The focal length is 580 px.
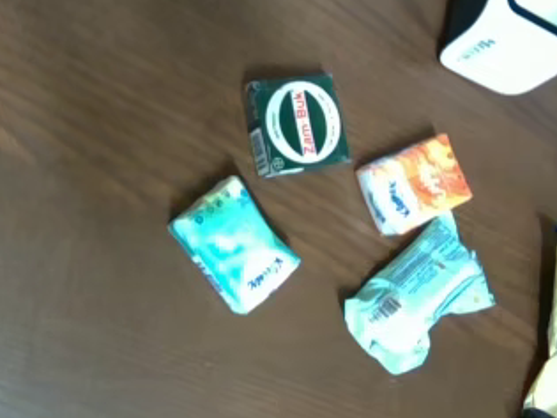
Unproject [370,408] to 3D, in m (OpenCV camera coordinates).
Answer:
(0.066, 0.145, 0.419)

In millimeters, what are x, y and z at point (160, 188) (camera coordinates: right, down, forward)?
(-78, -13, 372)

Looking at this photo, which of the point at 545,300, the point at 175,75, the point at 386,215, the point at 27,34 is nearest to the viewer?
the point at 27,34

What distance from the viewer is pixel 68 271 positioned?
340mm

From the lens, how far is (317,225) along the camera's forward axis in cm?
41.9

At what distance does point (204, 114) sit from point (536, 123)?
1.012 ft

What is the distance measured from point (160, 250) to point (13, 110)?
12.4cm

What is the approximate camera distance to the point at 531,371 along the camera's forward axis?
49.0 cm

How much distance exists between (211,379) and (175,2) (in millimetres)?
255

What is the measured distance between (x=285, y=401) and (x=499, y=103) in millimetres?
311

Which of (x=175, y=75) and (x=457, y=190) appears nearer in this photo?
(x=175, y=75)

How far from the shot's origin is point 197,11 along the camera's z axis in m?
0.401

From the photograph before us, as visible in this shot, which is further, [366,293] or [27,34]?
[366,293]

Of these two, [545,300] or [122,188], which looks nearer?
[122,188]

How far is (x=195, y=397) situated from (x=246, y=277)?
3.40 inches

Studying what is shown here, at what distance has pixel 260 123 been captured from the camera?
1.268 feet

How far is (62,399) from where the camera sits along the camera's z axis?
1.077 ft

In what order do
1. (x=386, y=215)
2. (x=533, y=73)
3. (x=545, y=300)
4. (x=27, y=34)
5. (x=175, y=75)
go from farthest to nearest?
(x=545, y=300), (x=533, y=73), (x=386, y=215), (x=175, y=75), (x=27, y=34)

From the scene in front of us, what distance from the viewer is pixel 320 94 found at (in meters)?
0.403

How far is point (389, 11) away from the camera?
0.474 m

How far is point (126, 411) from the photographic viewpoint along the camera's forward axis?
0.343 metres

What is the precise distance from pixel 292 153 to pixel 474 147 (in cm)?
18.5

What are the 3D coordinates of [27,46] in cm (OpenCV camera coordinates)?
(-15.6, -10.0, 34.8)
